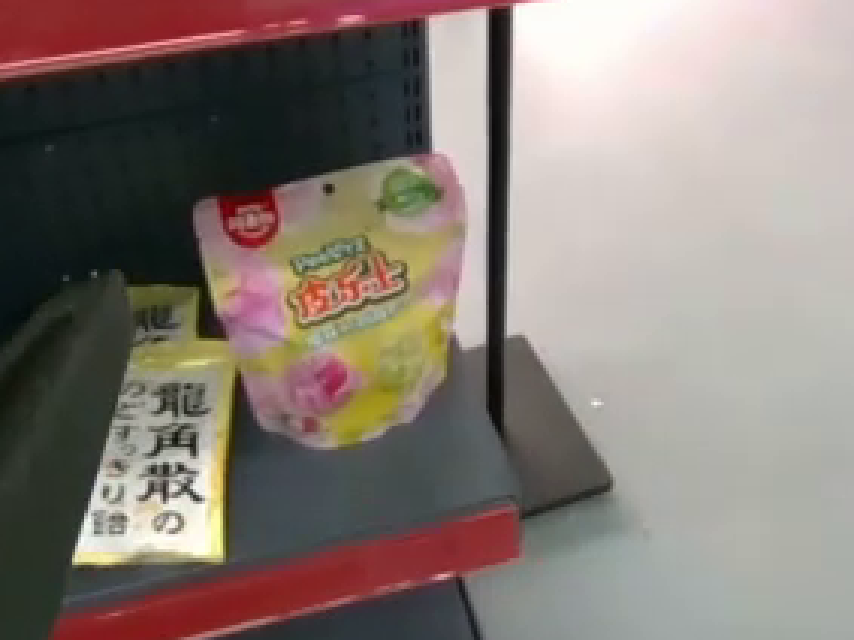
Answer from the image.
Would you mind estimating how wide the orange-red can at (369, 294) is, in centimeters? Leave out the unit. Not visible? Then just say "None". None
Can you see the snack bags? yes
